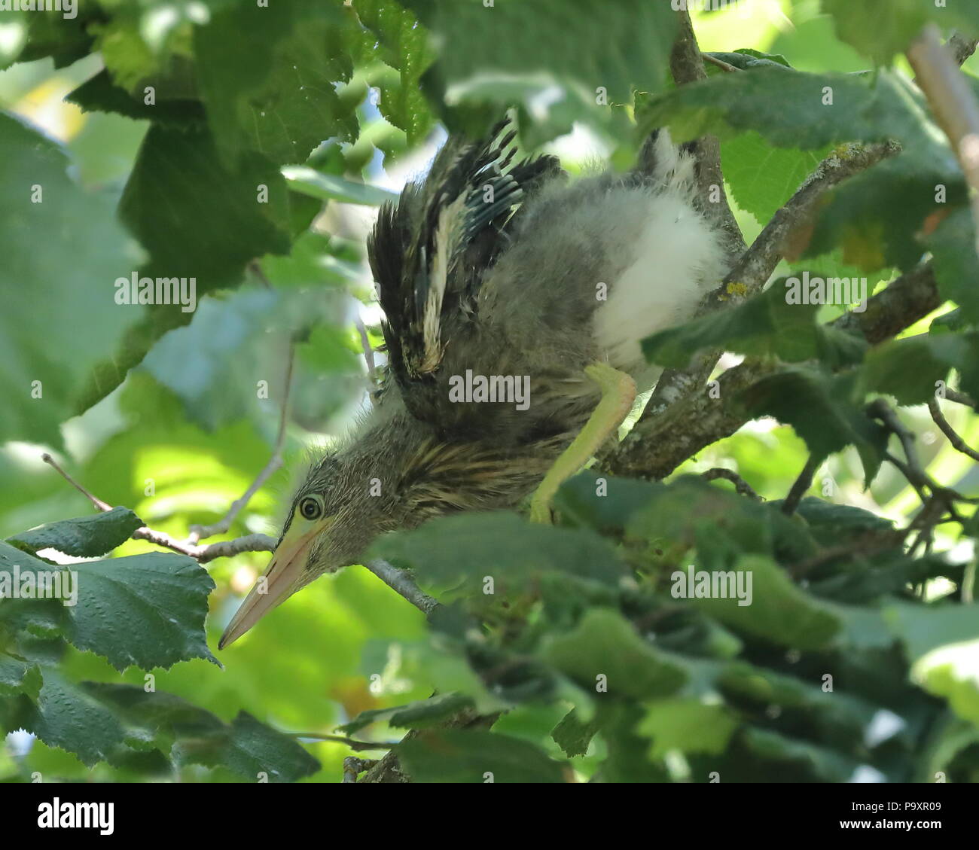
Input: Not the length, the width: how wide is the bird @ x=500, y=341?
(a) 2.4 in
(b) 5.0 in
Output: (b) 5.0 in
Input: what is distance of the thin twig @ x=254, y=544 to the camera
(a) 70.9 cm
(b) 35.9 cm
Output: (a) 70.9 cm
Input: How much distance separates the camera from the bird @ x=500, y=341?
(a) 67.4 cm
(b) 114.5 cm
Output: (a) 67.4 cm
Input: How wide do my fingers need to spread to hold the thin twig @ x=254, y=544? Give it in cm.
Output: 0.6 cm
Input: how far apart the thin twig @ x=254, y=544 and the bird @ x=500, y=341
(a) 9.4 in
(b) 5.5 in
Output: (b) 5.5 in
